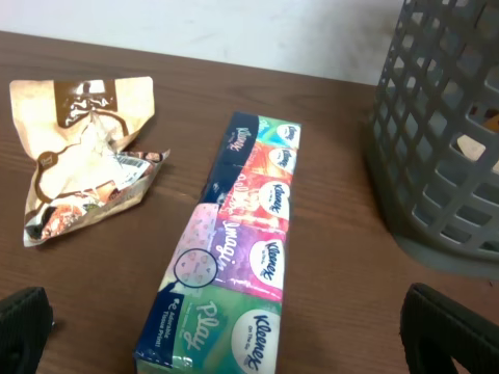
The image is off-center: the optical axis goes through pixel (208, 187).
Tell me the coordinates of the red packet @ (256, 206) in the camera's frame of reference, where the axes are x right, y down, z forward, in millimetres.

(34, 14, 249)

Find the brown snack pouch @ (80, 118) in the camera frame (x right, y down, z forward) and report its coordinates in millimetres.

(-146, -78, 382)

